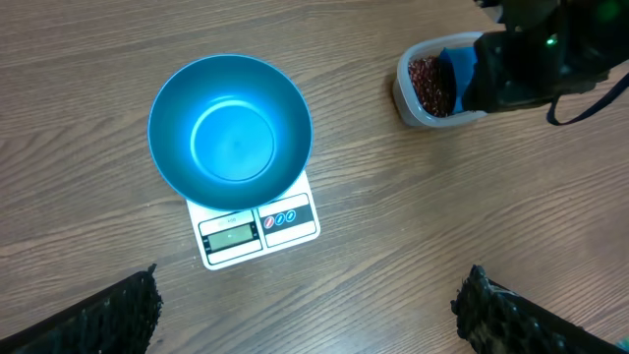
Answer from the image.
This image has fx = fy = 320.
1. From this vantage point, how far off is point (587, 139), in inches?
~21.7 inches
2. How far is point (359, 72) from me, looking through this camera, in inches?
~18.9 inches
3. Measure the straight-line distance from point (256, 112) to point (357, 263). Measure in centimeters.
~24.4 centimeters
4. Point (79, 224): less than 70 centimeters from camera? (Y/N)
Y
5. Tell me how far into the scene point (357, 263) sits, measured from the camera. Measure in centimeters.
~44.3 centimeters
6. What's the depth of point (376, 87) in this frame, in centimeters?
~48.3 centimeters
